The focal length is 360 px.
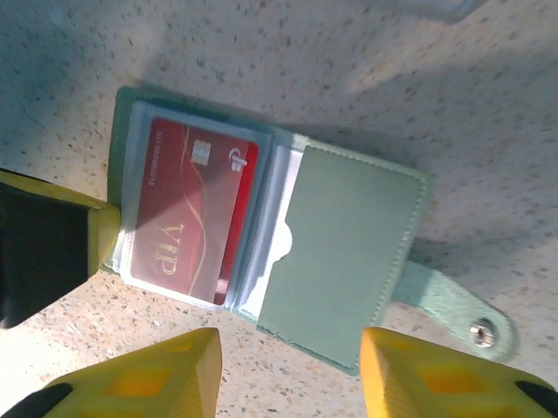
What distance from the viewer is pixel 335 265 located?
0.573ft

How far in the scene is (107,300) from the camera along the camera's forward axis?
8.54 inches

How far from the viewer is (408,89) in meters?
0.163

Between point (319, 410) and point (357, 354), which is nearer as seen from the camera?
point (357, 354)

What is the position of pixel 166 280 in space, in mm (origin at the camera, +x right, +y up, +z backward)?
(-59, -38, -190)

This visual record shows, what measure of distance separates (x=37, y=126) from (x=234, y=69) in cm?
11.9

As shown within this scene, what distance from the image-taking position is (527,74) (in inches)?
6.01

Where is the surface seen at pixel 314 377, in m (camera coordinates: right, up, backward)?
(0.020, -0.095, -0.201)

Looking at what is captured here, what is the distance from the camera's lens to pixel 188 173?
0.175 meters

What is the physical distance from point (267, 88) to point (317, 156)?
0.134ft

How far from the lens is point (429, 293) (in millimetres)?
169

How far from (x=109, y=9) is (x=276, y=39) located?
0.287 feet

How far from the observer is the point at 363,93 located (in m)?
0.167

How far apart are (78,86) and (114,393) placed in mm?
178

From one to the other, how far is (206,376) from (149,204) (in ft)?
0.398

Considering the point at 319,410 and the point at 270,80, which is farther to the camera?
the point at 319,410

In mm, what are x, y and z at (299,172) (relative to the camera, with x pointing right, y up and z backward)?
(10, 18, -176)

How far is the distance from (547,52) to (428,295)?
0.118 metres

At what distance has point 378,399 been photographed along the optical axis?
77 mm

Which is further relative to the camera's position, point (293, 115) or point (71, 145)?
point (71, 145)

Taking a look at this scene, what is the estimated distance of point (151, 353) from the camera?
75mm
